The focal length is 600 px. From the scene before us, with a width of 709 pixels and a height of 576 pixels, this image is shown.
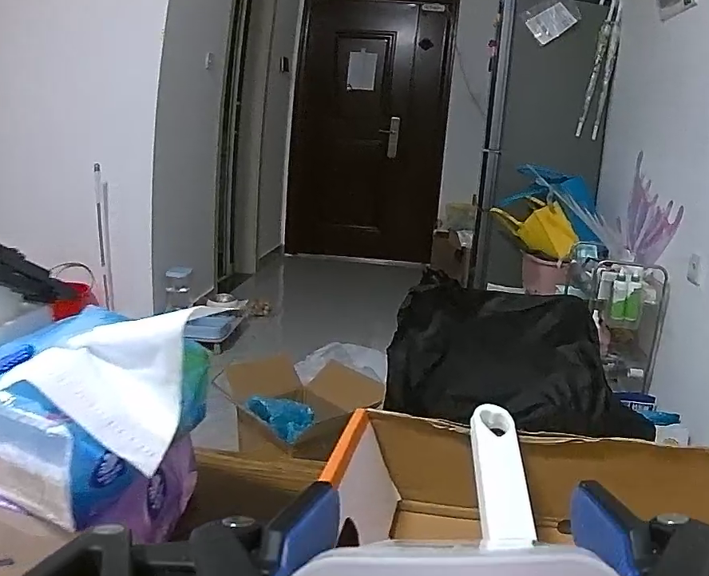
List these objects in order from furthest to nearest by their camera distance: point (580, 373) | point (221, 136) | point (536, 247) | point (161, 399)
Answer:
1. point (221, 136)
2. point (536, 247)
3. point (580, 373)
4. point (161, 399)

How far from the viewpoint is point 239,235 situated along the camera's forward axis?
3818mm

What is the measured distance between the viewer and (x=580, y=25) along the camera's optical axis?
2.50 metres

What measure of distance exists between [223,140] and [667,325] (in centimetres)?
263.1

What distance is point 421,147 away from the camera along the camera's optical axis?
4.42 m

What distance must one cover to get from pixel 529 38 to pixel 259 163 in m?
1.95

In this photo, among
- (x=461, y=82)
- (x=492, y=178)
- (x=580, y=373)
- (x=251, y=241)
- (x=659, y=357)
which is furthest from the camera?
(x=461, y=82)

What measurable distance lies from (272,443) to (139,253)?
1.36 meters

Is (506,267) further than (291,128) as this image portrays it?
No

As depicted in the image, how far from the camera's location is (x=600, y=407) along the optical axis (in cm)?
120.4

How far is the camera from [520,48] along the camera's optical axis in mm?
2566

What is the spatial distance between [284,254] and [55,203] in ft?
7.71

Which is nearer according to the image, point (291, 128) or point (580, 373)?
point (580, 373)

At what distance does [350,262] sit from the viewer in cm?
451.8

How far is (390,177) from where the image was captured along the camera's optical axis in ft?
14.75

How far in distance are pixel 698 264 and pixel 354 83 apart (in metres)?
3.36

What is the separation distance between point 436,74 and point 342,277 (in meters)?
1.68

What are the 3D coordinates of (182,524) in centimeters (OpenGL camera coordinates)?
(-11.2, -14.3, -34.2)

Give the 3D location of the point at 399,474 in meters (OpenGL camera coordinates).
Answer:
(0.027, -0.117, -0.365)

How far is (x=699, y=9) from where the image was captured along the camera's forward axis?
154.4 cm

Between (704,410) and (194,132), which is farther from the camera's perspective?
(194,132)

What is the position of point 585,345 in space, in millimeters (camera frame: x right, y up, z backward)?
(533, -128, -1307)

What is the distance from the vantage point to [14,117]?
2413 mm
